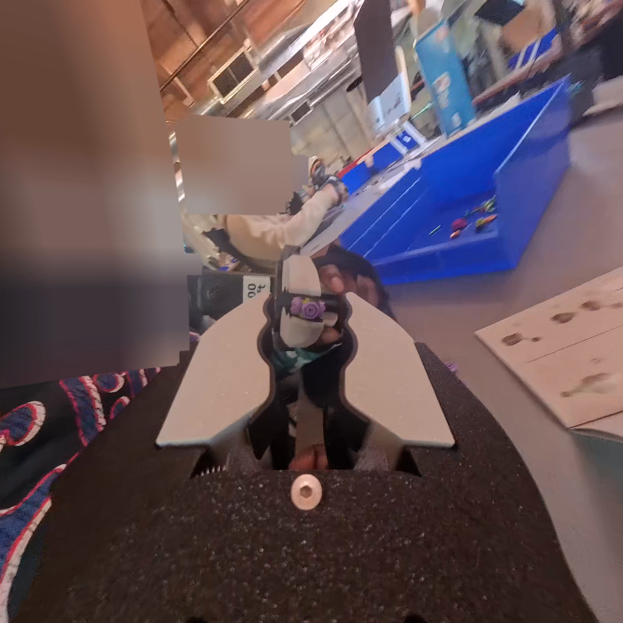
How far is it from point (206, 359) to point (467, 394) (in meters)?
0.080

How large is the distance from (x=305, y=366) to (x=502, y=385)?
0.198 metres

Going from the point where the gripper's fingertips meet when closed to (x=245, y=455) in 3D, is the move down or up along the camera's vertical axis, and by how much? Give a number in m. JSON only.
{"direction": "down", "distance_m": 0.041}

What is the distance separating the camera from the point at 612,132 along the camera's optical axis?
365 mm

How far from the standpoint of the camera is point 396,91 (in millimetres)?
1016

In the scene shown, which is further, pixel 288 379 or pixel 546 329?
pixel 288 379

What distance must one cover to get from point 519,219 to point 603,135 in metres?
0.286

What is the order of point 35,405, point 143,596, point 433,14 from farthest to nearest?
point 433,14 → point 35,405 → point 143,596

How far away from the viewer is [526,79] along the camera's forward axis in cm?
196.3

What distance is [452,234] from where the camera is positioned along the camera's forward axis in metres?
0.396

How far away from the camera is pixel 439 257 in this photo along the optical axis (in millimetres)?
291

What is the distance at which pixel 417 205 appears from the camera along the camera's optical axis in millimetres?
480

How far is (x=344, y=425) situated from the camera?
0.245ft

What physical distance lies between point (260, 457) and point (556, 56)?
2.688 m

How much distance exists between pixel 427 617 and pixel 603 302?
0.245 m

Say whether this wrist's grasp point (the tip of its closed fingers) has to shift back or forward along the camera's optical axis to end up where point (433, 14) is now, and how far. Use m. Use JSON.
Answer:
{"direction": "forward", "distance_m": 0.449}

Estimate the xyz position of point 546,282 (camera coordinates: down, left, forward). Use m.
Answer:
(-0.026, -0.207, 0.230)

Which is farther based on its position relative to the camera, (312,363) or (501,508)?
(312,363)

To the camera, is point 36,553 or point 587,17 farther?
point 587,17

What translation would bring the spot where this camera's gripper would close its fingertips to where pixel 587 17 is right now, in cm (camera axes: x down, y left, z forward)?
(-163.7, -154.2, 131.6)

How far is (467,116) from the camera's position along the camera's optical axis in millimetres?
675

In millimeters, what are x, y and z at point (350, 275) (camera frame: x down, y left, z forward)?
(-31, -34, 228)

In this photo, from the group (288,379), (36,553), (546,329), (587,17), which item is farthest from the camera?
(587,17)

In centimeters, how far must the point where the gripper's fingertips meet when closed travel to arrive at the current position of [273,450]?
18.6

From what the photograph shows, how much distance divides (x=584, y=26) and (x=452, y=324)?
8.154 feet

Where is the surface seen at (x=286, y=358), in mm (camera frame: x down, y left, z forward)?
(58, 31, 325)

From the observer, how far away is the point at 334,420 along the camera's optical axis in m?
0.245
